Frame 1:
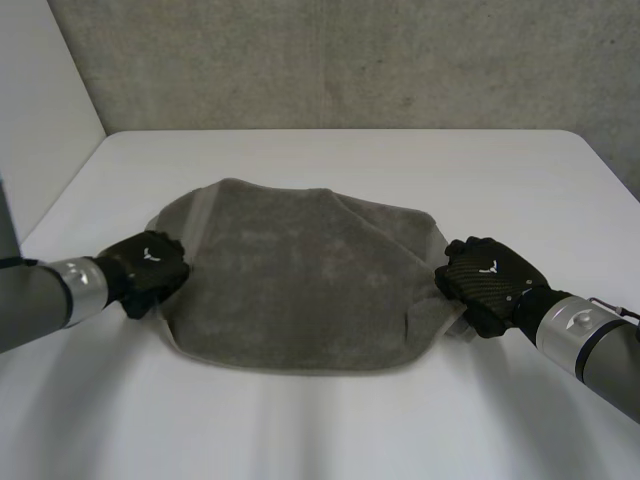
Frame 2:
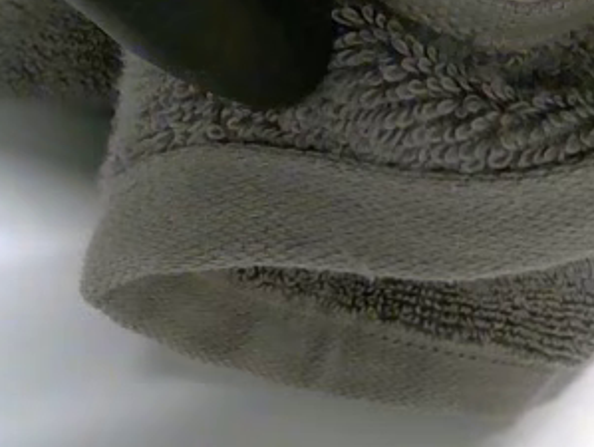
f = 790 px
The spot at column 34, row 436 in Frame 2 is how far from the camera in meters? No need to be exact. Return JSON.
{"answer_m": 0.17}
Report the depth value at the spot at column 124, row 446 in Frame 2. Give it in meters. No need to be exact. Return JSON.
{"answer_m": 0.18}
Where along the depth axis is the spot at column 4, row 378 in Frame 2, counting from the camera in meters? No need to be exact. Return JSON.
{"answer_m": 0.18}
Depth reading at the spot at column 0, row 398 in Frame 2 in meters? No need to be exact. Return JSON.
{"answer_m": 0.17}
